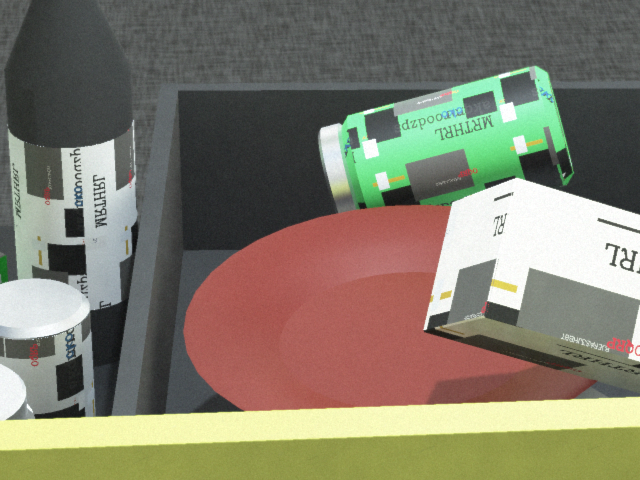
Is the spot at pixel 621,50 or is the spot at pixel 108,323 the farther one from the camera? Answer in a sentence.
The farther one is the spot at pixel 621,50.
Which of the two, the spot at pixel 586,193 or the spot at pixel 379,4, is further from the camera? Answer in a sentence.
The spot at pixel 379,4, it's more distant.
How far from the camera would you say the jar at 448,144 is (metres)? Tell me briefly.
Roughly 1.54 metres from the viewpoint.
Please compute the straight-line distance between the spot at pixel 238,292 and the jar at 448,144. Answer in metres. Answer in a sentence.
It's about 0.17 metres.
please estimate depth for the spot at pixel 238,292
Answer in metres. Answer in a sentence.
Its depth is about 1.47 metres.
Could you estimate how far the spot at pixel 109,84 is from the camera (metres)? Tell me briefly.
1.52 metres or so.
